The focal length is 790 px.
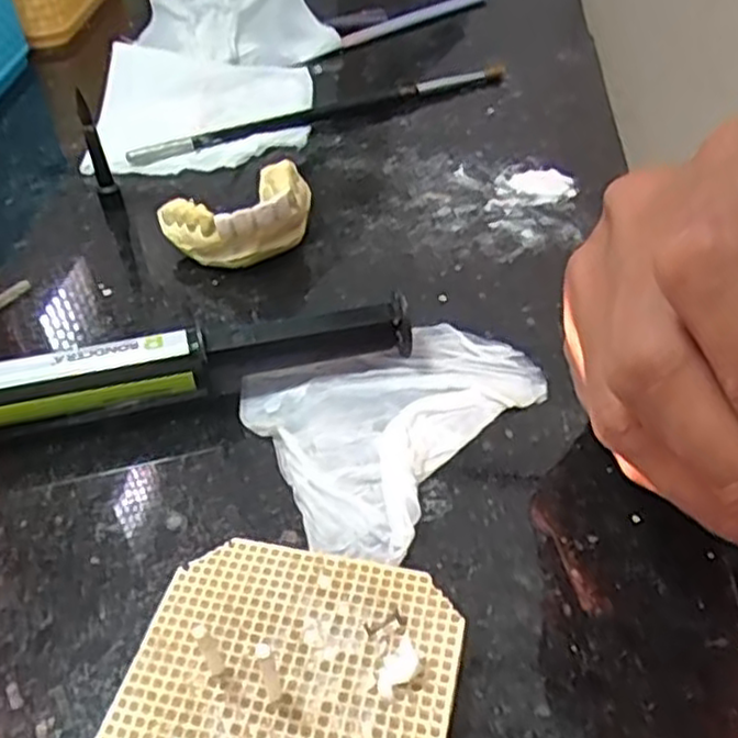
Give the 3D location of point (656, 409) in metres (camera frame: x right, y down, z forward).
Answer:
(0.052, 0.007, 0.143)

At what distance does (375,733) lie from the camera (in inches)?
5.94

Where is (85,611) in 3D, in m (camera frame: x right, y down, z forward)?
(-0.067, 0.057, 0.184)

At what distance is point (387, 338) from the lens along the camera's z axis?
0.23 metres

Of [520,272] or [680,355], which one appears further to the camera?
[520,272]

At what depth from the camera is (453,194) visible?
31.6 centimetres

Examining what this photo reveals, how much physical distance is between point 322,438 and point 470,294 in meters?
0.08

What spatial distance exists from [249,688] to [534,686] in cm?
6.0

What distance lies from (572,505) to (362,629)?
2.61 inches

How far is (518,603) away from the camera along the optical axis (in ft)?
0.59

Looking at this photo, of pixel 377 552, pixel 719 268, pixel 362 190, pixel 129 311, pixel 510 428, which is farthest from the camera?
pixel 362 190

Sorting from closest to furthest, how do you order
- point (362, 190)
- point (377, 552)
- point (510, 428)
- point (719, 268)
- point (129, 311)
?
point (719, 268), point (377, 552), point (510, 428), point (129, 311), point (362, 190)

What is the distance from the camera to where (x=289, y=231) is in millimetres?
279

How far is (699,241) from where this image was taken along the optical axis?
0.420ft

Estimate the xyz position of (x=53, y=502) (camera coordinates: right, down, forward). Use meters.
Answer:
(-0.083, 0.035, 0.207)

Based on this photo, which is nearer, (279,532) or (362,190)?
(279,532)

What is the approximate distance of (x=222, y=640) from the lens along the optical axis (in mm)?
165

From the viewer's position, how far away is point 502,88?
389 mm

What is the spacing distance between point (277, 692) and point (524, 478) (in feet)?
0.28

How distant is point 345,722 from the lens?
6.00 inches

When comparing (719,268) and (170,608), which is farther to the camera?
(170,608)

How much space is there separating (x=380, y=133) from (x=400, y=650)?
0.26 metres

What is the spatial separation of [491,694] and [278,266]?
16.9cm
